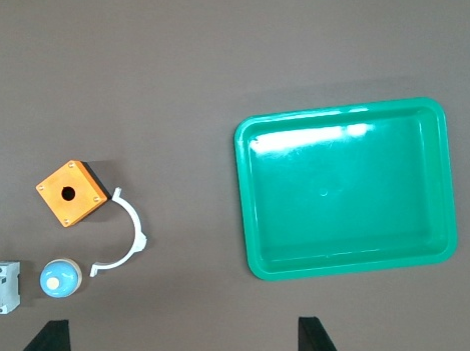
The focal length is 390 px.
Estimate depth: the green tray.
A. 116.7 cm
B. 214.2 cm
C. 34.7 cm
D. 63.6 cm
D
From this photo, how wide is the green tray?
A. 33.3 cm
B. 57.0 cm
A
